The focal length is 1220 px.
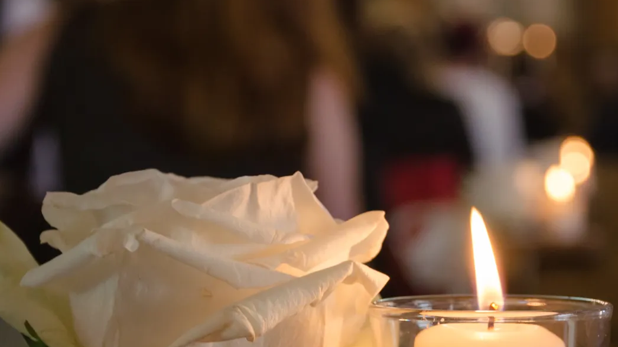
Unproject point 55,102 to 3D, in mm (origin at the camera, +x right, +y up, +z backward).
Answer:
(-326, 91, -1559)

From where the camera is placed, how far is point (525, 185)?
9.72 ft

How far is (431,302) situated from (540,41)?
1761cm

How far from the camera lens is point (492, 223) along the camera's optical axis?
2890 millimetres

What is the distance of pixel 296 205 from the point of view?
0.43m

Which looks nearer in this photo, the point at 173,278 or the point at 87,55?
the point at 173,278

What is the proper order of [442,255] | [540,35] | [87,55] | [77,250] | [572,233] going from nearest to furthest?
[77,250] < [87,55] < [442,255] < [572,233] < [540,35]

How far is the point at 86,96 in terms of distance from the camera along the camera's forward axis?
1549 millimetres

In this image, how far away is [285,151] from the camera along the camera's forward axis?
1.63 meters

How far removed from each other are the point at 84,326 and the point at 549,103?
1093 cm

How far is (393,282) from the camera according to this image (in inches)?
53.6

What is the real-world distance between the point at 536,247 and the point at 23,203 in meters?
1.51

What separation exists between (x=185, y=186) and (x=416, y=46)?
3.25m

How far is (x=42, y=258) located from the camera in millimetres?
839

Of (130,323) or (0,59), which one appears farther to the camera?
(0,59)

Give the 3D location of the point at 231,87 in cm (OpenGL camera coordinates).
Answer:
(-10, 11, -156)

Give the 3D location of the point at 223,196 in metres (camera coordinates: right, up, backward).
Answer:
(-0.03, -0.01, -0.41)

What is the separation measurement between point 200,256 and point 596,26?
45.7ft

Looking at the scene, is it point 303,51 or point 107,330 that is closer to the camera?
point 107,330

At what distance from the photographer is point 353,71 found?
1.75 metres

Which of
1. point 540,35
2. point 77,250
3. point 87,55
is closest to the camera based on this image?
point 77,250

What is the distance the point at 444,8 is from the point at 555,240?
1143cm

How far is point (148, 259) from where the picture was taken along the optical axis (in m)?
0.40
